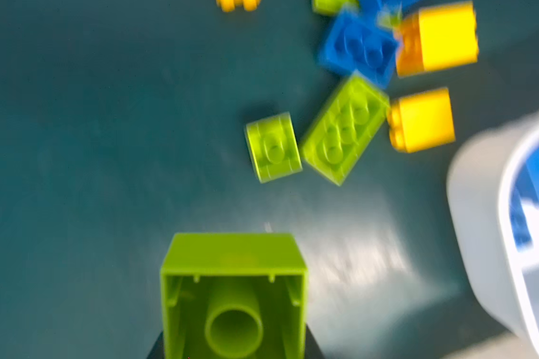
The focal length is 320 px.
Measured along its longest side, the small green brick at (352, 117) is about 2.7 inches.
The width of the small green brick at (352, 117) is 1.6 inches.
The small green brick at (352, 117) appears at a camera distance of 8.9 inches.
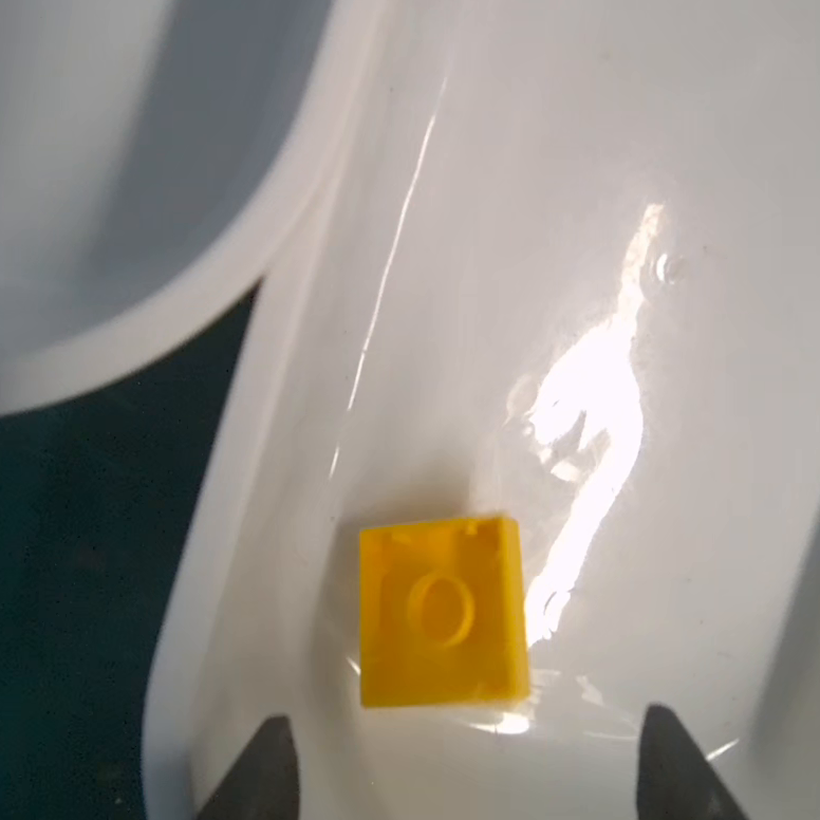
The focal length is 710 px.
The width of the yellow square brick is 1.1 inches.
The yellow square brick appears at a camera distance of 4.8 inches.
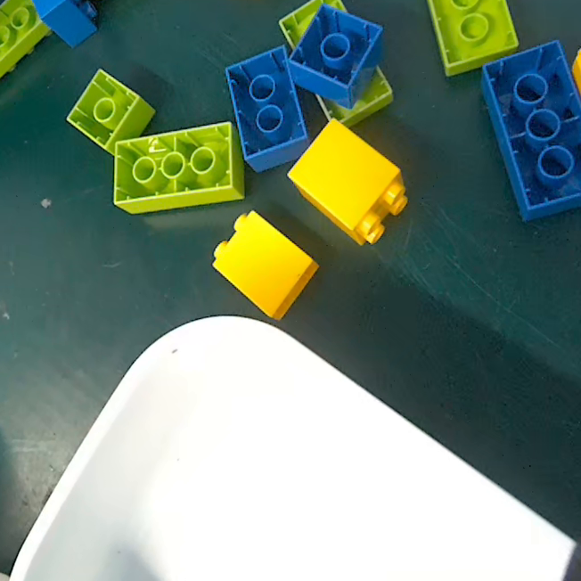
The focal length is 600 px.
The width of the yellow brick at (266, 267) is 1.6 inches.
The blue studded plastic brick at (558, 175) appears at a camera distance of 10.0 inches.
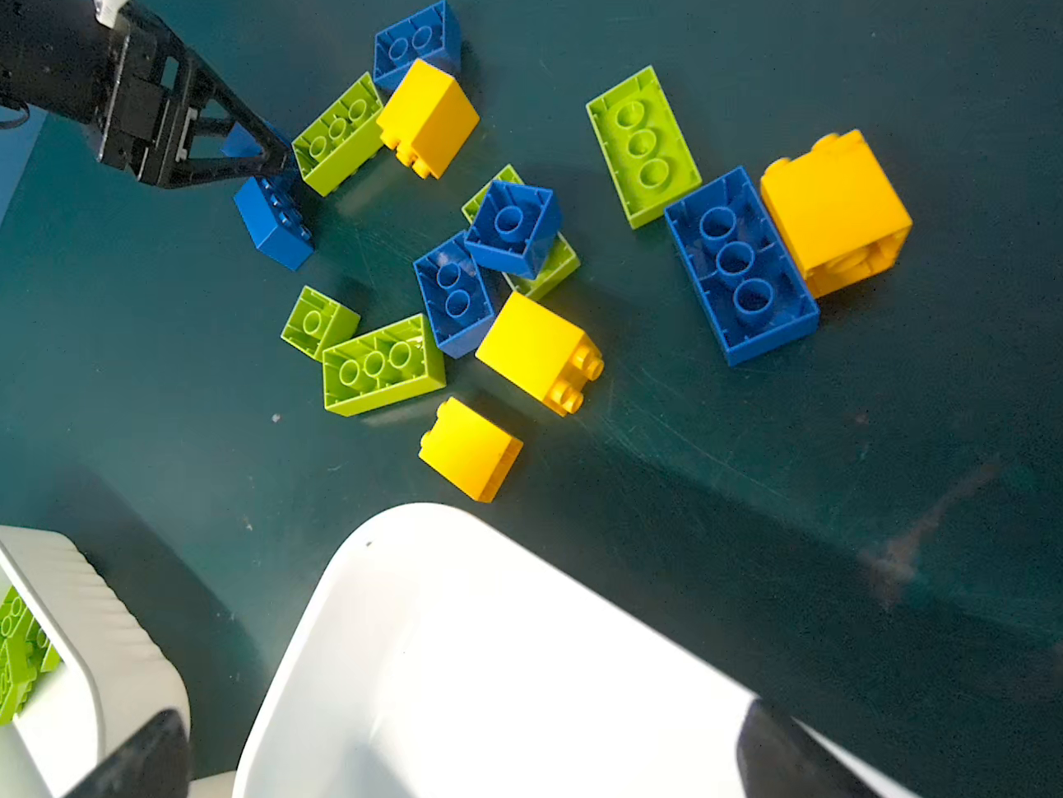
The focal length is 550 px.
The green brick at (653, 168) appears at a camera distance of 9.6 inches.
